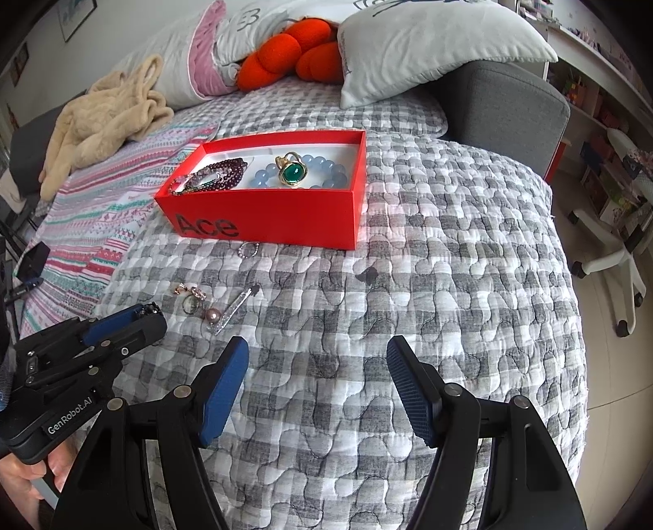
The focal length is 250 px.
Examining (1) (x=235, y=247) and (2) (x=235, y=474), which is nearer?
(2) (x=235, y=474)

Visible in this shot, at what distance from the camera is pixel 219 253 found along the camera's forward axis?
210mm

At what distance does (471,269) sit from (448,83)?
364 mm

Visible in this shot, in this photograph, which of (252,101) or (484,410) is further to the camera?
(252,101)

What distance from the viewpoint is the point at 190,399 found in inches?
2.57

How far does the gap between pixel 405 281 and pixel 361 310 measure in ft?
0.127

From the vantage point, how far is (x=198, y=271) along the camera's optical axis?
202 mm

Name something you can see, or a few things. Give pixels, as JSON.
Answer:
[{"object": "orange plush", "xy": [294, 56]}, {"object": "beige blanket", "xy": [105, 113]}, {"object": "grey headboard", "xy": [506, 105]}]

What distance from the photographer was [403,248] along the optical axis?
0.191 m

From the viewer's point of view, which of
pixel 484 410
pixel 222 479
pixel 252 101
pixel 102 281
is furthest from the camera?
pixel 252 101

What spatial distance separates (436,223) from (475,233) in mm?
37

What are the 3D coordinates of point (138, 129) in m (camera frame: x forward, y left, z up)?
(0.494, 0.533, 0.400)

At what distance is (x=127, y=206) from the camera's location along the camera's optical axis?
372mm

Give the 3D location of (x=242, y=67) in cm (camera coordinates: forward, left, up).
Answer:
(54.7, 24.2, 59.1)

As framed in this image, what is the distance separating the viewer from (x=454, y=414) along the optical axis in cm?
6.0

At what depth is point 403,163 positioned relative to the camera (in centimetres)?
25.7

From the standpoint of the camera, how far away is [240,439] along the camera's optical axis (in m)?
0.120

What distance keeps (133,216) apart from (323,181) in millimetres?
348
